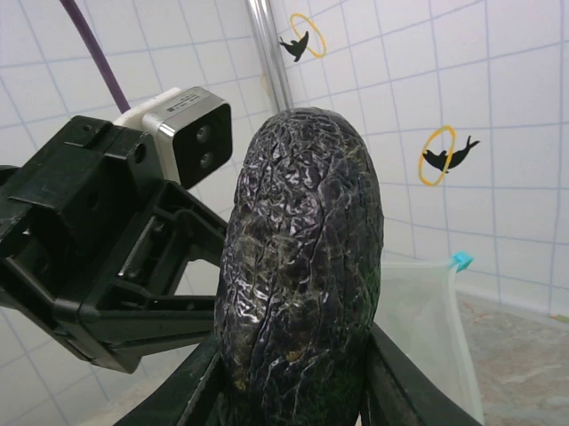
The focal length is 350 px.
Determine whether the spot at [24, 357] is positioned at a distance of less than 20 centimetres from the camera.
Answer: no
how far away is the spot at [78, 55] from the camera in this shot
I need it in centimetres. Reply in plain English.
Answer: In camera coordinates, the spot at [78, 55] has a depth of 53.7 centimetres.
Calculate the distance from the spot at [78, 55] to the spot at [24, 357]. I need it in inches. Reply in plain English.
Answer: The straight-line distance between the spot at [78, 55] and the spot at [24, 357] is 18.7 inches.
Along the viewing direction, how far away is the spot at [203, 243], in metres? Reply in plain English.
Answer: The depth of the spot at [203, 243] is 0.154 metres.
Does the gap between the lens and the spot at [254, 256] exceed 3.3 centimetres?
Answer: yes
